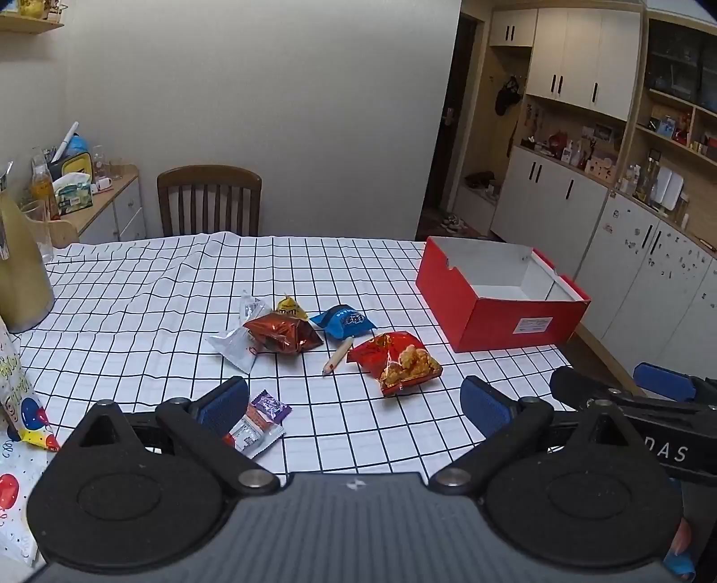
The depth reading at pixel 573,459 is six centimetres.
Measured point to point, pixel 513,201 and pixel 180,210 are two hundred thirty-five centimetres apart.
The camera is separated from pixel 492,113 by two hundred seventy centimetres.
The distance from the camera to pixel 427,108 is one hundred twenty-seven centimetres.
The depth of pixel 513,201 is two hundred forty centimetres.
